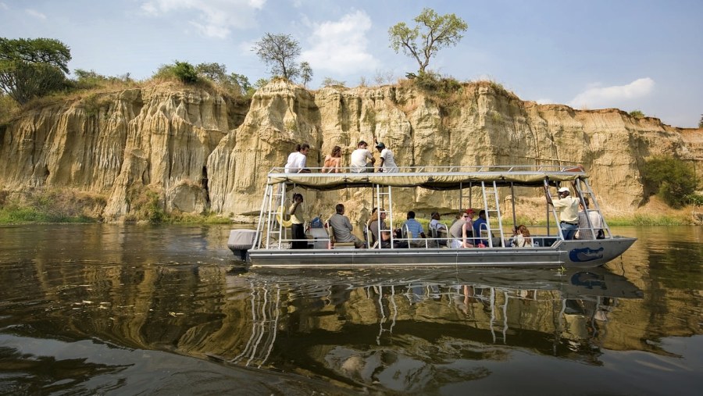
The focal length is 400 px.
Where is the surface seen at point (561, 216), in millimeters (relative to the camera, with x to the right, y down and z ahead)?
(5228, 467, 9922)

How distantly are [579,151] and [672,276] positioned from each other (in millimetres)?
33765

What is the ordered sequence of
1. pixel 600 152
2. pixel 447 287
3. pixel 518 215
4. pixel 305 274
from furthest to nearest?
pixel 600 152 > pixel 518 215 > pixel 305 274 > pixel 447 287

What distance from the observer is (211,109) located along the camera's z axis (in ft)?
119

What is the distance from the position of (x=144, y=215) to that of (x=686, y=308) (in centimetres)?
3262

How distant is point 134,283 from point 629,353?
8.31 metres

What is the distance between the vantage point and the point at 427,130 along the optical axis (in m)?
34.7

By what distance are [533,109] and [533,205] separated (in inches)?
426

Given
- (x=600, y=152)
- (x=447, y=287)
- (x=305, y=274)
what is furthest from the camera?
(x=600, y=152)

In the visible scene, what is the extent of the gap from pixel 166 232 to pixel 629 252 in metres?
21.1

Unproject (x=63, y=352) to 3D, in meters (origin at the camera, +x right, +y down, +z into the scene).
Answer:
(-3.11, 1.67, 4.30)

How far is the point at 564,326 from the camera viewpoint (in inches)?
205

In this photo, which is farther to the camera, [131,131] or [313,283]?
[131,131]

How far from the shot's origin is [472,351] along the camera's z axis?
4348 mm

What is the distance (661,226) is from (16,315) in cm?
3613

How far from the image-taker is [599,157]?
39156 mm

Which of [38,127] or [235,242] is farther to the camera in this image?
[38,127]

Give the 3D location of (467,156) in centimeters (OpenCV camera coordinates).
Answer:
(1025, -366, 3516)

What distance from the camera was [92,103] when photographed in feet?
113

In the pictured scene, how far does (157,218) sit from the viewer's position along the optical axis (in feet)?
102

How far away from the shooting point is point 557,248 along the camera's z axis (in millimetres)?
9438

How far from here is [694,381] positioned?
3.71 metres

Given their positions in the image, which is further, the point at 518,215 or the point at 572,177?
the point at 518,215
